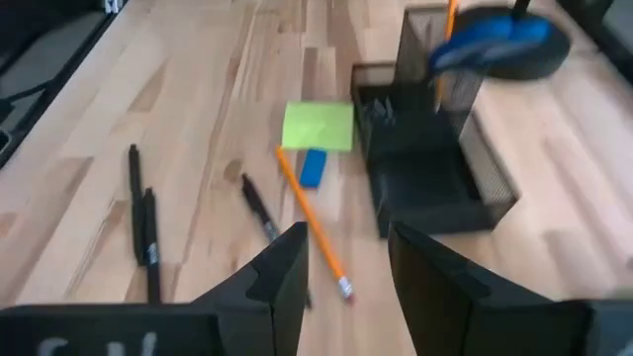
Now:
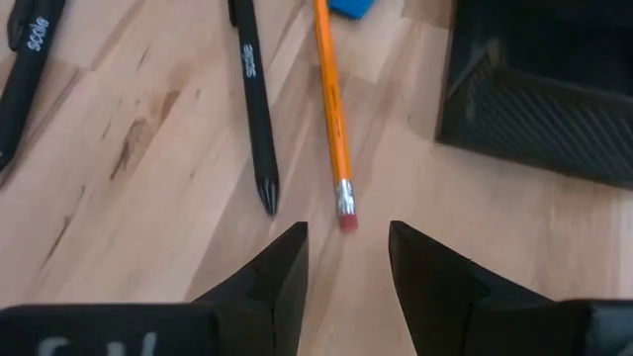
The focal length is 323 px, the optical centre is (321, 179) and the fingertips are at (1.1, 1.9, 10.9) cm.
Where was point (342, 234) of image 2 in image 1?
[350, 308]
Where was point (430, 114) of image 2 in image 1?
[372, 224]
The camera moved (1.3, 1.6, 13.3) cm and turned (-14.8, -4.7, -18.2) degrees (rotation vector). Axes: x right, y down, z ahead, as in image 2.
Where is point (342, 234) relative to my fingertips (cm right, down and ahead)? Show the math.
Same point in image 1: (350, 308)
Lens distortion: small
Corrected for the turn = (350, 308) rotated by (14.8, 4.7, 18.2) degrees = (347, 227)
Disparity in y = 227 − 234 = -7 px, too small to triangulate
Depth ≈ 13.5 cm
Right of the camera = (x − centre x) × depth / focal length = (342 − 321) × 13.5 / 323 = 0.9 cm
Down from the camera = (y − centre y) × depth / focal length = (234 − 179) × 13.5 / 323 = 2.3 cm
Offset = (right, down, depth) − fingertips = (0.9, 2.3, 13.5) − (1.1, 1.9, 10.9) = (-0.2, 0.4, 2.6) cm
If I closed now, would that point be between the fingertips? no
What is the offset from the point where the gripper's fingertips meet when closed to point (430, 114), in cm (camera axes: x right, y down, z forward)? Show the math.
Same point in image 1: (372, 224)
Lens distortion: small
Corrected for the turn = (372, 224) rotated by (14.8, 4.7, 18.2) degrees = (395, 160)
Disparity in y = 160 − 114 = 46 px
Pixels from centre = 160 − 179 = -19 px
Depth = (focal length × move down − pixels from centre × move ahead) / disparity = (323 × 1.6 − (-19) × 13.3) / 46 = (516.8 − (-252.7)) / 46 = 769.5 / 46 = 16.7 cm
Right of the camera = (x − centre x) × depth / focal length = (430 − 321) × 16.7 / 323 = 5.6 cm
Down from the camera = (y − centre y) × depth / focal length = (114 − 179) × 16.7 / 323 = -3.4 cm
Offset = (right, down, depth) − fingertips = (5.6, -3.4, 16.7) − (1.1, 1.9, 10.9) = (4.5, -5.3, 5.8) cm
If I closed now, would that point be between the fingertips? no
